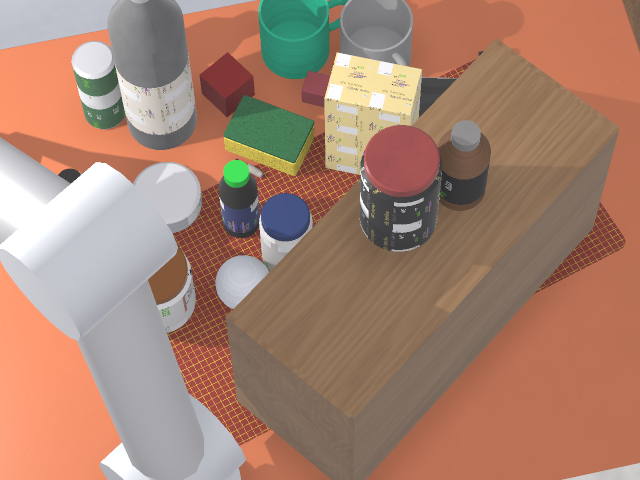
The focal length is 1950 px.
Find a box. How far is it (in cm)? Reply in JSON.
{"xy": [366, 106], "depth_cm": 225.4}
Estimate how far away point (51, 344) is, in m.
2.322
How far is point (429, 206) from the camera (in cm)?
201.2
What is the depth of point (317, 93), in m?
2.430
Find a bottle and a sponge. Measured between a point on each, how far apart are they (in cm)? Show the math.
Bottle: pixel (239, 200), depth ~ 229.1 cm
Sponge: pixel (269, 135), depth ~ 239.3 cm
Offset across the image ~ 8.8 cm
Depth offset = 239.3 - 229.1 = 10.2 cm
Total distance = sqrt(offset across the image**2 + depth offset**2) = sqrt(8.8**2 + 10.2**2) = 13.5 cm
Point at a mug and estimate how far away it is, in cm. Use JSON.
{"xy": [377, 30], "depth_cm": 250.0}
